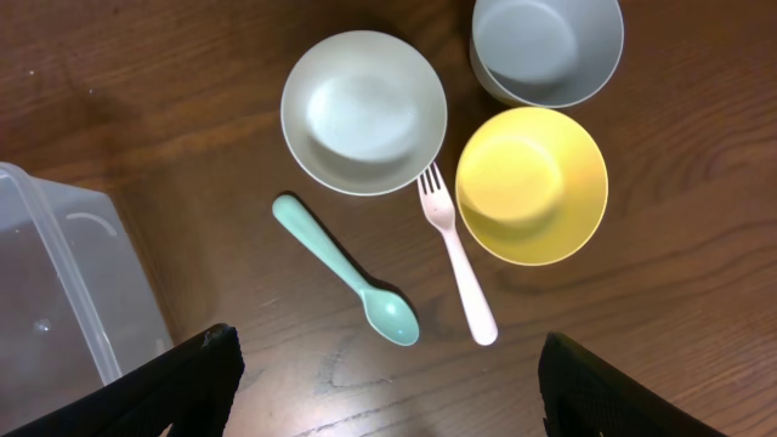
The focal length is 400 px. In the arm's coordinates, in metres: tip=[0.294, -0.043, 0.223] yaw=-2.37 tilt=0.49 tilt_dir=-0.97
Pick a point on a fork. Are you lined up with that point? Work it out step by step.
Fork: at (432, 189)
Going straight down, the gripper lands at: (361, 273)
Gap right in the image ≈ 0.059 m
Gap up in the image ≈ 0.069 m
Image right, in the arm's axes = (cos(yaw), sin(yaw)) = (cos(-2.37), sin(-2.37)) = (-0.717, -0.697)
Image up, in the arm's axes = (-sin(yaw), cos(yaw)) = (0.697, -0.717)
Move = gap right × image right + gap up × image up = 0.059 × (-0.717, -0.697) + 0.069 × (0.697, -0.717) = (0.006, -0.091) m
Target = tip + move = (0.294, -0.043) + (0.006, -0.091) = (0.300, -0.134) m
Distance to move = √(0.006² + (-0.091)²) = 0.091 m
Lined up (within 0.02 m)? 0.091 ≥ 0.02, so no
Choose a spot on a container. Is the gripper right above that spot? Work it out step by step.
Container: at (81, 322)
Going straight down, the gripper lands at: (361, 273)
Gap right in the image ≈ -0.150 m
Gap up in the image ≈ -0.016 m
Image right, in the arm's axes = (cos(yaw), sin(yaw)) = (cos(-2.37), sin(-2.37)) = (-0.717, -0.697)
Image up, in the arm's axes = (-sin(yaw), cos(yaw)) = (0.697, -0.717)
Move = gap right × image right + gap up × image up = -0.150 × (-0.717, -0.697) + (-0.016) × (0.697, -0.717) = (0.096, 0.116) m
Target = tip + move = (0.294, -0.043) + (0.096, 0.116) = (0.390, 0.073) m
Distance to move = √(0.096² + 0.116²) = 0.151 m
Lined up (within 0.02 m)? 0.151 ≥ 0.02, so no
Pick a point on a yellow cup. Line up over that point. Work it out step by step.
Yellow cup: at (532, 170)
Going straight down, the gripper lands at: (361, 273)
Gap right in the image ≈ 0.145 m
Gap up in the image ≈ 0.088 m
Image right, in the arm's axes = (cos(yaw), sin(yaw)) = (cos(-2.37), sin(-2.37)) = (-0.717, -0.697)
Image up, in the arm's axes = (-sin(yaw), cos(yaw)) = (0.697, -0.717)
Move = gap right × image right + gap up × image up = 0.145 × (-0.717, -0.697) + 0.088 × (0.697, -0.717) = (-0.043, -0.164) m
Target = tip + move = (0.294, -0.043) + (-0.043, -0.164) = (0.251, -0.207) m
Distance to move = √((-0.043)² + (-0.164)²) = 0.170 m
Lined up to begin with (within 0.02 m)? 0.170 ≥ 0.02, so no
